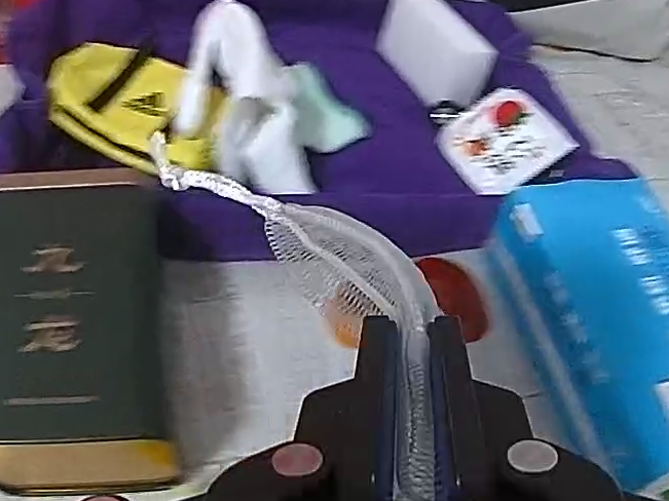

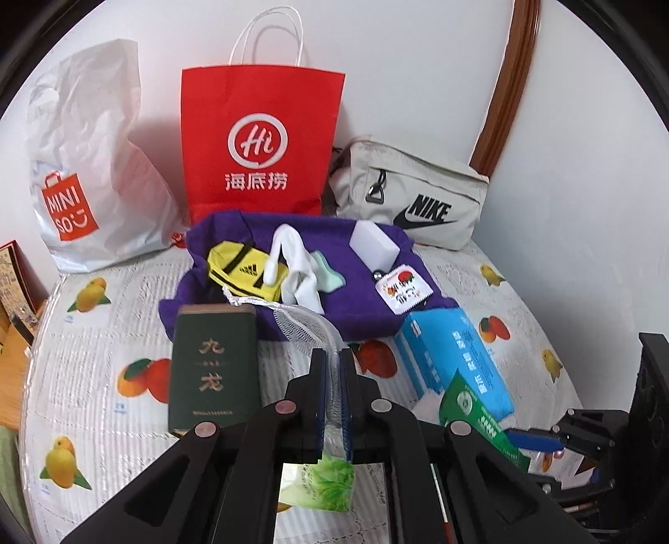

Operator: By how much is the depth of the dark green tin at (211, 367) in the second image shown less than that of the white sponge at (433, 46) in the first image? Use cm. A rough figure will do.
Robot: 22cm
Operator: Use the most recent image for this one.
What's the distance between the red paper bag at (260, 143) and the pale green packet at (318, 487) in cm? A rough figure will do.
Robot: around 41cm
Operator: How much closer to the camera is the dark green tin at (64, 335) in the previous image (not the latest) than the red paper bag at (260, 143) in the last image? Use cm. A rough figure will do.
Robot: 12cm
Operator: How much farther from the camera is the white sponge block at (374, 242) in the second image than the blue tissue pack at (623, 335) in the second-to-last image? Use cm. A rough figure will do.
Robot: 13cm
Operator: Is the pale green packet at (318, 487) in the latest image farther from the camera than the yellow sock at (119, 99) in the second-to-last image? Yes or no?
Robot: no
